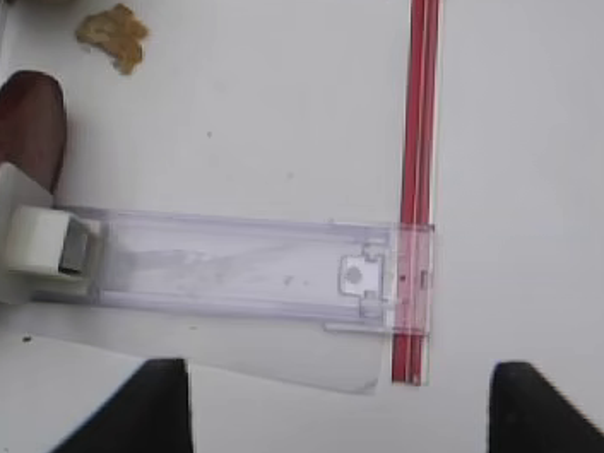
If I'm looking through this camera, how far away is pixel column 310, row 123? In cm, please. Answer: The depth of pixel column 310, row 123 is 30.1 centimeters.
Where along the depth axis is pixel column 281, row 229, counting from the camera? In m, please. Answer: The z-distance from the camera to pixel column 281, row 229 is 0.294 meters.
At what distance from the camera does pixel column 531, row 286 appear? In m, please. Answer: Measured from the camera, pixel column 531, row 286 is 0.286 meters away.
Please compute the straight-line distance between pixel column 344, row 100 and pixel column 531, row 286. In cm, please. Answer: Measured point to point, pixel column 344, row 100 and pixel column 531, row 286 are 9.4 centimeters apart.
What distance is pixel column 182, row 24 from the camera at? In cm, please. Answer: The z-distance from the camera to pixel column 182, row 24 is 31.0 centimeters.
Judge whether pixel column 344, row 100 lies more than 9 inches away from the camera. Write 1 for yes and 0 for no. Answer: 1
